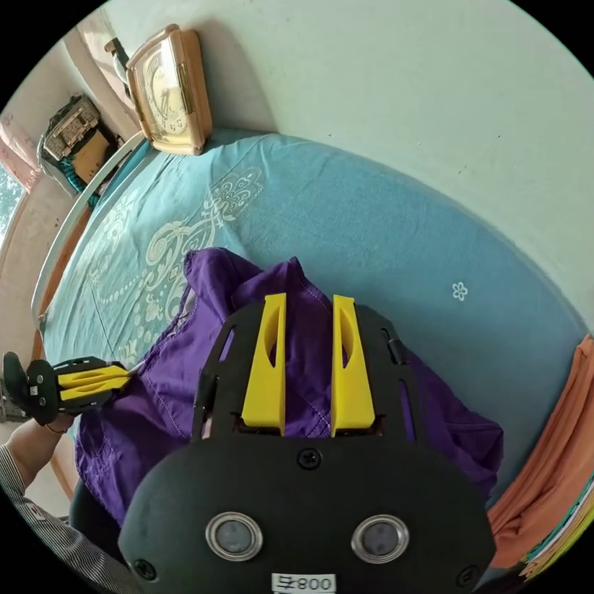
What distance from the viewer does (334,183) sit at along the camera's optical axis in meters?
0.329

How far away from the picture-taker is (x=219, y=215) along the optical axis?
0.361m

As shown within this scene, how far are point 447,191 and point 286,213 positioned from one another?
0.299 meters

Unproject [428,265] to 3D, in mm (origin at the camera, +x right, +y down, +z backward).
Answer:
(188, -47, -251)

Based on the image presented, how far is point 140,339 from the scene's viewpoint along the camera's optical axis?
32.5cm

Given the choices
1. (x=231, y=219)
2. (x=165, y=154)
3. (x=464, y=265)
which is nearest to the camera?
(x=464, y=265)

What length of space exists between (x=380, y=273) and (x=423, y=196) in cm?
18.0

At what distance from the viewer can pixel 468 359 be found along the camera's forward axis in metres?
0.201

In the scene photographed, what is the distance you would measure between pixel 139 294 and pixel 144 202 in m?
0.302

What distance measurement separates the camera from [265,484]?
0.037 metres

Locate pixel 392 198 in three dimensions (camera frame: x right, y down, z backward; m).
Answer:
(0.159, -0.170, -0.297)

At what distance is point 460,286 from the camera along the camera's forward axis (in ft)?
0.756

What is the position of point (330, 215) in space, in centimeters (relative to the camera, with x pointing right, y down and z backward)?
(5.3, -13.2, -30.9)

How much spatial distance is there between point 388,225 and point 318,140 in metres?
0.278

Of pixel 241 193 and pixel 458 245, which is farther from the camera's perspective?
pixel 241 193

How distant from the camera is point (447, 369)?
20.5 cm

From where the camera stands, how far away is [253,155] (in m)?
0.404

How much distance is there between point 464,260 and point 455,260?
18mm

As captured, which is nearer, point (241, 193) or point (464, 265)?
point (464, 265)

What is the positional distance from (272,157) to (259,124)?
6.30 inches

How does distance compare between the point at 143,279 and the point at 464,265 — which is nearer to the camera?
the point at 464,265

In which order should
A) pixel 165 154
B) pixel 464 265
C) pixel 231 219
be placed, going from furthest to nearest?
pixel 165 154, pixel 231 219, pixel 464 265

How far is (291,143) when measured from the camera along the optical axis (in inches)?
15.45
